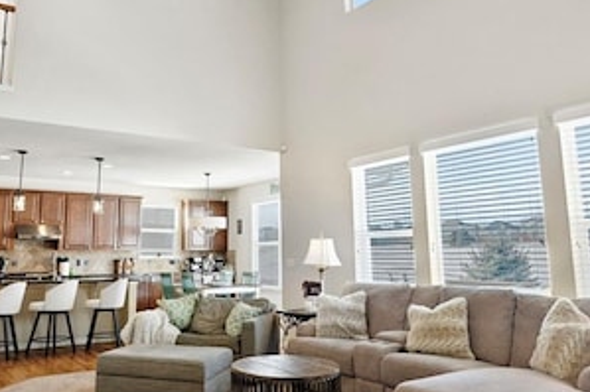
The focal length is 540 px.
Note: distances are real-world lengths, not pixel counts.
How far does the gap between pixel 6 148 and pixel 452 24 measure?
5378 mm

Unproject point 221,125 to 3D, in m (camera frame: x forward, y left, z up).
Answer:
(6.69, 0.95, 0.91)

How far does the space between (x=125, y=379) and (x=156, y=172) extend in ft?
15.7

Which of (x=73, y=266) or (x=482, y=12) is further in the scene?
(x=73, y=266)

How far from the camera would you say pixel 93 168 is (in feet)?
26.2

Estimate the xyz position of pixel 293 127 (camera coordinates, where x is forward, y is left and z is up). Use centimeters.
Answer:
(708, 6, 93)

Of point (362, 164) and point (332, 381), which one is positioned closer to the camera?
point (332, 381)

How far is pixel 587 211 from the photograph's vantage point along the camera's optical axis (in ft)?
13.8

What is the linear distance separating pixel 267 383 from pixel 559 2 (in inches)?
142

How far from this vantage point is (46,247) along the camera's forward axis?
9.13 meters

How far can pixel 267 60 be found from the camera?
23.8ft

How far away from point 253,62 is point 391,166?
2.54 metres

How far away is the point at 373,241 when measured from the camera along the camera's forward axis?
5980 mm

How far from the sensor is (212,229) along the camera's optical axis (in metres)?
10.7

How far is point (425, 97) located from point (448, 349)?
2.44 meters

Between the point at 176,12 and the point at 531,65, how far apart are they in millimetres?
4087

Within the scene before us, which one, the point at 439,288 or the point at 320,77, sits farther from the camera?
the point at 320,77

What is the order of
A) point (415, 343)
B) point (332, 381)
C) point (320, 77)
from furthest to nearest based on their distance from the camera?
point (320, 77)
point (415, 343)
point (332, 381)

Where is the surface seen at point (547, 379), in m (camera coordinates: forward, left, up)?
(3.36, -1.45, -1.06)

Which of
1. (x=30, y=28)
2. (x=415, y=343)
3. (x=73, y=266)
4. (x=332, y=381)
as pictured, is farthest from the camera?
(x=73, y=266)

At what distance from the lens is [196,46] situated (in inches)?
258

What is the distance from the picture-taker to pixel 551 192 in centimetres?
438

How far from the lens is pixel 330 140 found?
255 inches
